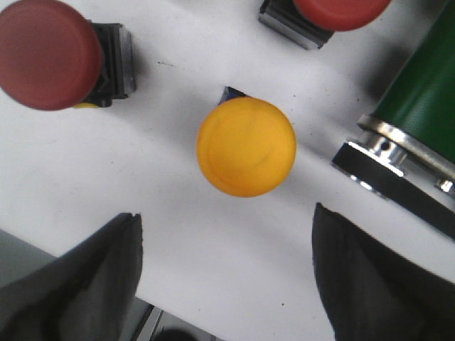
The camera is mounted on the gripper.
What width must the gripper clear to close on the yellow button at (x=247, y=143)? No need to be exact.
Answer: about 4 cm
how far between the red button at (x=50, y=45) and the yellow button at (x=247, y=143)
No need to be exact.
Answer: about 8 cm
